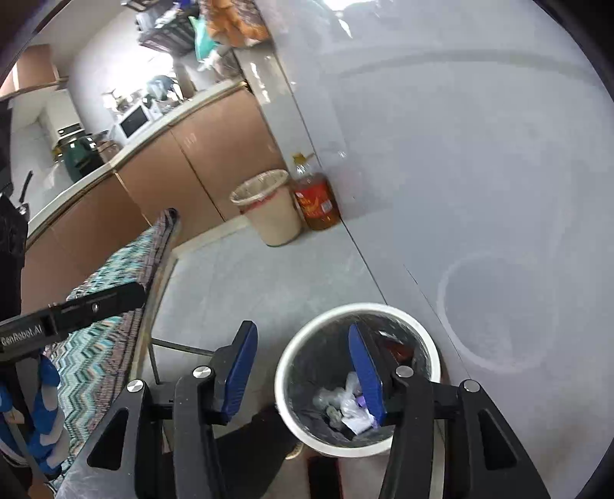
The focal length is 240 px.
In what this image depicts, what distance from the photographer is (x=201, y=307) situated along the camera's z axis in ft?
3.241

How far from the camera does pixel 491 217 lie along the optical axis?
116mm

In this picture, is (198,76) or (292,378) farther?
(198,76)

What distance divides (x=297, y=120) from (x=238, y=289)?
77.3cm

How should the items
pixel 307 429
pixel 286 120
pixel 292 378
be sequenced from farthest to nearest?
pixel 286 120 → pixel 292 378 → pixel 307 429

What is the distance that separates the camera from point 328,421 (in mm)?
375

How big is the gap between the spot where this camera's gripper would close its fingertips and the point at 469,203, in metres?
0.146

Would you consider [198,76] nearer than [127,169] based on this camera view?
No

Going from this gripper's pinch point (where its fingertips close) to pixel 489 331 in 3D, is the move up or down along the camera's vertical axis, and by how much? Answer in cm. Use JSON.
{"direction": "down", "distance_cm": 2.1}

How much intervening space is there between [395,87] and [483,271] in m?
0.171

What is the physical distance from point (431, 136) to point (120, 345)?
15.09 inches

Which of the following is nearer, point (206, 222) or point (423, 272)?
point (423, 272)

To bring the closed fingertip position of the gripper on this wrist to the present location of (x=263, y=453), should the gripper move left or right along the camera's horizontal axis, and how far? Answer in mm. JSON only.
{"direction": "left", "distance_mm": 70}

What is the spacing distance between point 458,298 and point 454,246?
6.1cm

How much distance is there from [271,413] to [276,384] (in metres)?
0.163

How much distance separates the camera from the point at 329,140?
1.833ft

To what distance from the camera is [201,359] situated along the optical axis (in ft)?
2.514

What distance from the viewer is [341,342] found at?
42.6 centimetres

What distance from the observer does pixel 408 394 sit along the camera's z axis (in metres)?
0.062

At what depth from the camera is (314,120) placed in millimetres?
625

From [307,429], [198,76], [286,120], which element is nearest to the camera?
[307,429]

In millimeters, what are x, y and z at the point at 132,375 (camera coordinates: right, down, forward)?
(-187, 119, 187)

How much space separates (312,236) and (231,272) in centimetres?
41.7

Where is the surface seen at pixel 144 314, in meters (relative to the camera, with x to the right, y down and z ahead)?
(-0.210, 0.062, 0.257)

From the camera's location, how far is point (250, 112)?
95.1cm

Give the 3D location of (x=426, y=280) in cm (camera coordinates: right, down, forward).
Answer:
(16.8, 1.9, 29.3)

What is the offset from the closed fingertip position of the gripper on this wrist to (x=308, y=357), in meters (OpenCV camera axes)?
(0.008, 0.125, 0.273)
